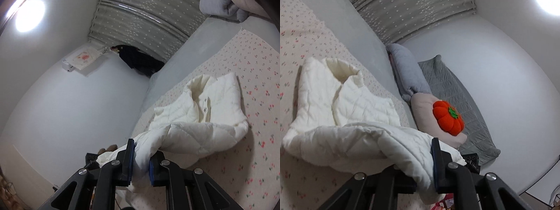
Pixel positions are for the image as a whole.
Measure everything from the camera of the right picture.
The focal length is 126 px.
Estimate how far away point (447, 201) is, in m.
0.789
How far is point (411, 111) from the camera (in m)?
1.100
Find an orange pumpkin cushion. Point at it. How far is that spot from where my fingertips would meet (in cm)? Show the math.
Where the fingertips would meet: pixel (424, 143), depth ≈ 13.1 cm
Orange pumpkin cushion: pixel (447, 117), depth ≈ 105.5 cm
Ahead = object depth − fingertip depth = 105.5 − 13.1 = 92.4 cm
Right of the fingertips ≈ 19.4 cm
Down from the fingertips ≈ 2.4 cm
Straight-line distance = √(ahead² + right² + down²) = √(92.4² + 19.4² + 2.4²) = 94.4 cm
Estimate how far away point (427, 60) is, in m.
2.089
